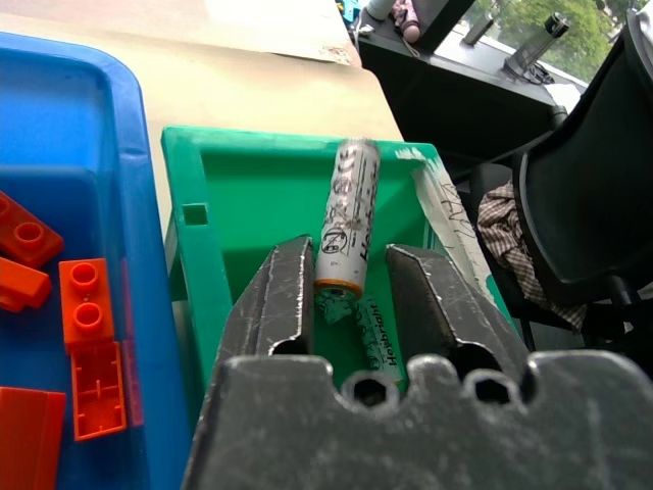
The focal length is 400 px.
Set the gripper width for the grey-silver battery near (341, 267): how wide is it?
0.5 inches.
Compute the depth of the grey-silver battery near (341, 267) in camera coordinates.
3.8 inches.
